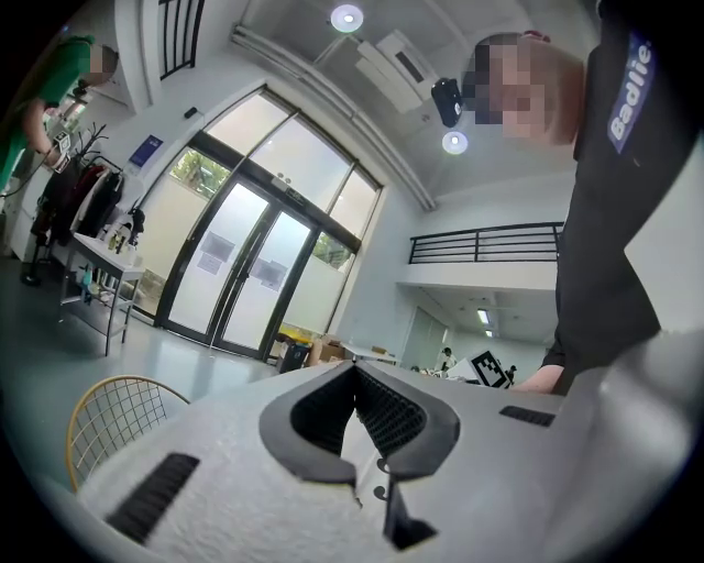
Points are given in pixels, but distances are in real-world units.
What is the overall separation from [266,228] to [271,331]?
61.37 inches

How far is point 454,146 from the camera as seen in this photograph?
2.42 meters

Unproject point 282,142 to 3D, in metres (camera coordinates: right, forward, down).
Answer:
(-1.232, 2.307, -2.452)

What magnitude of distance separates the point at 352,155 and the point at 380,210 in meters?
1.44

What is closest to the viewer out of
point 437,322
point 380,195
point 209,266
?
point 209,266

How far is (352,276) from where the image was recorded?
3060 mm

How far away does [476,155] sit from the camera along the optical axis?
2705mm

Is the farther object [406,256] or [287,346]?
[406,256]

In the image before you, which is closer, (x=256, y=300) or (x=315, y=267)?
(x=256, y=300)

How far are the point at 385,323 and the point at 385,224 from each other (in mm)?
2131

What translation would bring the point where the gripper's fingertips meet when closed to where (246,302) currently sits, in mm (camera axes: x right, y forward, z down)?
(-1495, 2013, 261)

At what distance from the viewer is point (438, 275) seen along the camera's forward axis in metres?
3.05

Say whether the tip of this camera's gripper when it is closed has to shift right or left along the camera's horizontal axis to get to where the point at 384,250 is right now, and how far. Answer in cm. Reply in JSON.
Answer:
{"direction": "right", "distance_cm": 67.0}

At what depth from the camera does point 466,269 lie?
2.67 m

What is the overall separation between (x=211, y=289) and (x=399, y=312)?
3609 millimetres

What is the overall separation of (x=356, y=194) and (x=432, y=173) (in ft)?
7.35

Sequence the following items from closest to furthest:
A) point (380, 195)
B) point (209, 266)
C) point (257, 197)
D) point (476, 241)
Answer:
1. point (209, 266)
2. point (257, 197)
3. point (476, 241)
4. point (380, 195)

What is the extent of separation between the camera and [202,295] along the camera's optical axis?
1.75 metres

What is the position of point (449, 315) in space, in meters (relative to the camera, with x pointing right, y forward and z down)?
(3.423, 5.309, 1.207)

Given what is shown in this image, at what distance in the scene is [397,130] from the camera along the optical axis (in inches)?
116.90

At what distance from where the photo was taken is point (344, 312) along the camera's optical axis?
280.9 centimetres

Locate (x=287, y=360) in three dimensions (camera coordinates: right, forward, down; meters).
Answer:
(-0.910, 2.143, 1.127)

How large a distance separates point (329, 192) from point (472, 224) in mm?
3041

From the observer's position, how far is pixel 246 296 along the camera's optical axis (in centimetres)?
212.2

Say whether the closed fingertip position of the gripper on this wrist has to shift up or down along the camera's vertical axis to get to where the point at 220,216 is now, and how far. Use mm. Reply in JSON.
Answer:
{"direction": "up", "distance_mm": 945}

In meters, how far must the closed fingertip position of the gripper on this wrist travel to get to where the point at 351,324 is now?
2.88

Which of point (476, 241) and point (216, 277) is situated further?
point (476, 241)
